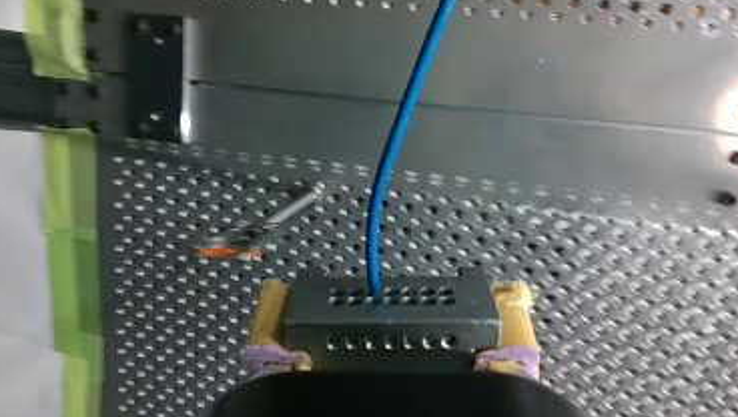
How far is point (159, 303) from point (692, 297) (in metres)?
0.446

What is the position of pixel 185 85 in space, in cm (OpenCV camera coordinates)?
(-14.8, -10.0, 49.6)

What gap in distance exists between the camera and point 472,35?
0.440 m

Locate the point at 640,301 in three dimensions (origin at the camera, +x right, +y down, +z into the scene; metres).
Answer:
(0.209, 0.072, 0.459)

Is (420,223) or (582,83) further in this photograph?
(420,223)

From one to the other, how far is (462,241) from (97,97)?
0.328 metres

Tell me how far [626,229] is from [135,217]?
0.408 m

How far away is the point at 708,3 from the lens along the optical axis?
15.80 inches

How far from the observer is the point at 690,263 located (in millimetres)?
444

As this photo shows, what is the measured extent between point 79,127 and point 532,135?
378mm

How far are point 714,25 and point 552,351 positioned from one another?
26.6 cm

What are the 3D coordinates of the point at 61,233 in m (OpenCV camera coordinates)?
(-0.279, 0.023, 0.558)

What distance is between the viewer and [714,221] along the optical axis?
43.3cm

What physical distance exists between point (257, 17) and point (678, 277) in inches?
14.82

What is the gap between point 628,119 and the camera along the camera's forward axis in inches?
16.91

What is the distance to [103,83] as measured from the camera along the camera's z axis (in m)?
0.514

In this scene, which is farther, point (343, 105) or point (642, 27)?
point (343, 105)

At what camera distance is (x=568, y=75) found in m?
0.431

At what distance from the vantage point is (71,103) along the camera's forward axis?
0.524 meters

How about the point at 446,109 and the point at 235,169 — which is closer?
the point at 446,109

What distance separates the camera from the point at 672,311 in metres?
0.455
